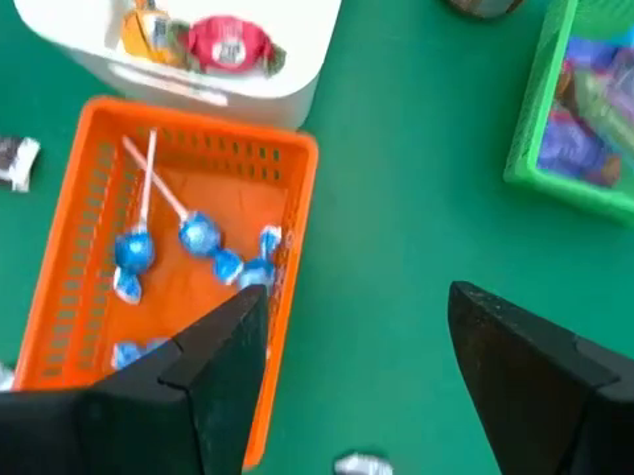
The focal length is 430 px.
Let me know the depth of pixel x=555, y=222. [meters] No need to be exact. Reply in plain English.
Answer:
Pixel x=555, y=222 sits 0.27 metres from the camera.
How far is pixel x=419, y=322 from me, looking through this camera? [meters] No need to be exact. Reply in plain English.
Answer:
From the viewpoint of this photo, pixel x=419, y=322 is 0.25 metres away.
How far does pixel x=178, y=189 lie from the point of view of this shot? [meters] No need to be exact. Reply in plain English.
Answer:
The camera is separated from pixel x=178, y=189 by 0.25 metres.
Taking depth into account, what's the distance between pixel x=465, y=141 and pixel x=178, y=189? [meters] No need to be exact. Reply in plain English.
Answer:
The straight-line distance between pixel x=465, y=141 and pixel x=178, y=189 is 0.18 metres.
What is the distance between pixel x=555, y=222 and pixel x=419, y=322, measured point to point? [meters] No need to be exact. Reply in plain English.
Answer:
Between pixel x=555, y=222 and pixel x=419, y=322, the distance is 0.11 metres.
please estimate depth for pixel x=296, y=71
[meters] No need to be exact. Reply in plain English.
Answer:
From where the picture was taken, pixel x=296, y=71 is about 0.26 metres away.
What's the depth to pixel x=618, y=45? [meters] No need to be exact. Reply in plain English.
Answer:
Pixel x=618, y=45 has a depth from the camera of 0.24 metres.
